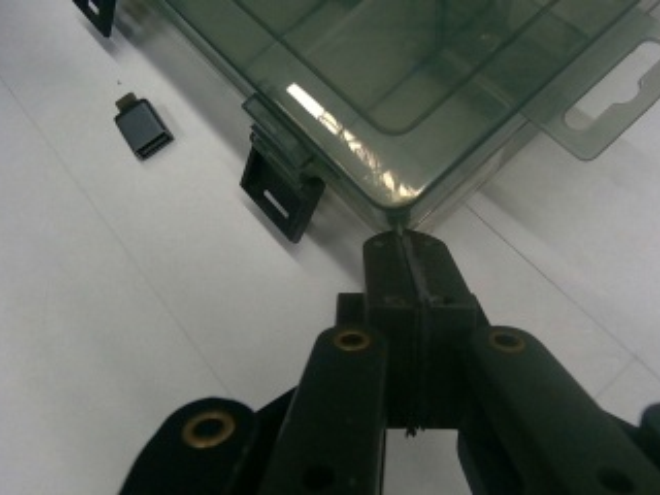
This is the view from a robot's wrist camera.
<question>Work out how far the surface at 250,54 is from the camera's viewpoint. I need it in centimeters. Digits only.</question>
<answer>12</answer>
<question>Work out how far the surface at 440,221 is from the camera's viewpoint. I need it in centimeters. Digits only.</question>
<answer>14</answer>
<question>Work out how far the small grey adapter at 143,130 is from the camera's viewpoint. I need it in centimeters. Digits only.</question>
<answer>17</answer>
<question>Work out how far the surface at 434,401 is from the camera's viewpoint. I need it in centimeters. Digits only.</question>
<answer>8</answer>
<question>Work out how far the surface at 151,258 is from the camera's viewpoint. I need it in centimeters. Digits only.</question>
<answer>16</answer>
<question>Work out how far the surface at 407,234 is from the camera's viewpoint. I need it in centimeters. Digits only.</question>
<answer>11</answer>
